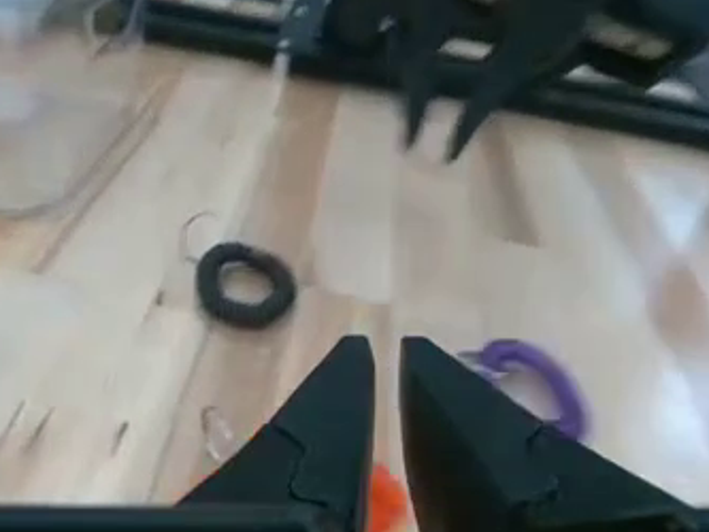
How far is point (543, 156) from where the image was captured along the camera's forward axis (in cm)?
51.0

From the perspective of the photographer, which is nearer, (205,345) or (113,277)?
(205,345)

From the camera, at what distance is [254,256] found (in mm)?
323

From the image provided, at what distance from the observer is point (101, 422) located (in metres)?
0.236

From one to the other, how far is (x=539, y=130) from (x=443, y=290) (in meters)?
0.261

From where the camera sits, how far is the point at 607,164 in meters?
0.522

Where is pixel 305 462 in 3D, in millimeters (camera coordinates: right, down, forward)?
(-5, 19, 66)

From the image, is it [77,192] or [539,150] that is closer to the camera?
[77,192]

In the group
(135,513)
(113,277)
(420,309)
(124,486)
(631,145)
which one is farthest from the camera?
(631,145)

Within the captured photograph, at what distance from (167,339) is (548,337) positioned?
174 mm

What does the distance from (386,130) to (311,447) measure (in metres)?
0.442

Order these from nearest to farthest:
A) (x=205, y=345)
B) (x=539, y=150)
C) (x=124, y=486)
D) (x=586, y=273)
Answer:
(x=124, y=486)
(x=205, y=345)
(x=586, y=273)
(x=539, y=150)

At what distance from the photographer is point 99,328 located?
273mm

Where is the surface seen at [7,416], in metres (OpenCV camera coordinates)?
(-0.119, 0.051, 0.230)

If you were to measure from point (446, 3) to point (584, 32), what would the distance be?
0.194ft

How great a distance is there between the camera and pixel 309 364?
0.281 metres

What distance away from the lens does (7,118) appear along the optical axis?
0.404 m

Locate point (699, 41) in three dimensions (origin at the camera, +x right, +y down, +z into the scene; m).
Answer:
(0.141, -0.092, 0.284)

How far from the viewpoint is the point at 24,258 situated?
0.986ft

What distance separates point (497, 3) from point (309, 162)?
170 millimetres

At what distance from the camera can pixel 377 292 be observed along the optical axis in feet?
1.086

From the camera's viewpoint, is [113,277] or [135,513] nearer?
[135,513]

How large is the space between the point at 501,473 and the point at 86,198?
1.070 feet
